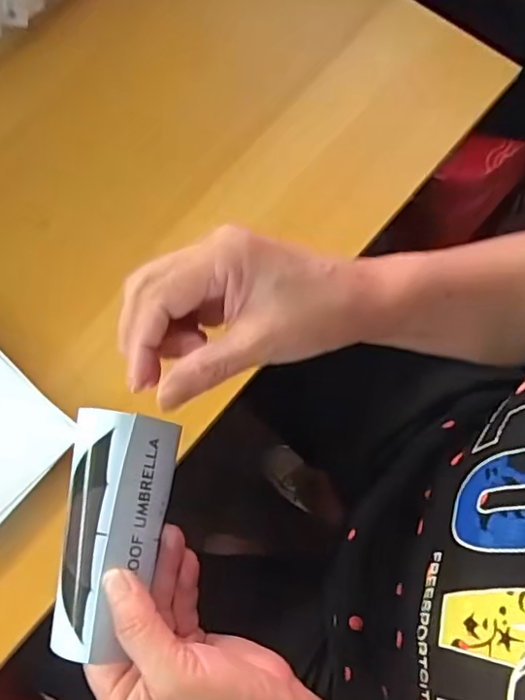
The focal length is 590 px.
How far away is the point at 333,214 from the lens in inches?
19.65

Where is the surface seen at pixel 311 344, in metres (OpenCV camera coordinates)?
(0.022, 0.000, 0.289)

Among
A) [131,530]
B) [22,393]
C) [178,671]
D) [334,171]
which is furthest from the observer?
[334,171]

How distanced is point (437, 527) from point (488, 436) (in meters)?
0.05

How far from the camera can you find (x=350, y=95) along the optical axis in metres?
0.53

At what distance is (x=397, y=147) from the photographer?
20.43 inches

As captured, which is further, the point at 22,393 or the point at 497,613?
the point at 22,393

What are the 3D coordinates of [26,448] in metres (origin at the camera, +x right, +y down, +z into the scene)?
(-0.157, 0.066, 0.373)

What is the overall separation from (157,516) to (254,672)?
8.8cm

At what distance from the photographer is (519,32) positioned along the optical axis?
0.70 meters

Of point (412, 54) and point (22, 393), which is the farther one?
point (412, 54)

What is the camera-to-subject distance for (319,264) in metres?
0.29

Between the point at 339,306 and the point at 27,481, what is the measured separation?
8.99 inches

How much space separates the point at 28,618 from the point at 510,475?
29.9 cm

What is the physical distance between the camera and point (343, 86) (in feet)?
1.74

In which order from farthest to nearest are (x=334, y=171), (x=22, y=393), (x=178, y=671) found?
(x=334, y=171) → (x=22, y=393) → (x=178, y=671)

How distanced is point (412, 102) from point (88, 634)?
468mm

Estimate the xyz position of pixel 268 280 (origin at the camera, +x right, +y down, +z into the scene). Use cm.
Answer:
(0.1, -2.8, 27.4)

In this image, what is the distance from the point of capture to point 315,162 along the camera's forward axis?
1.684 feet

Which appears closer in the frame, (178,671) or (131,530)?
(178,671)

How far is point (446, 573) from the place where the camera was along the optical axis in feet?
0.88

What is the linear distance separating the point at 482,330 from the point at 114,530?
0.24m

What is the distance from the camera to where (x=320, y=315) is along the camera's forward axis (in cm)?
28.4
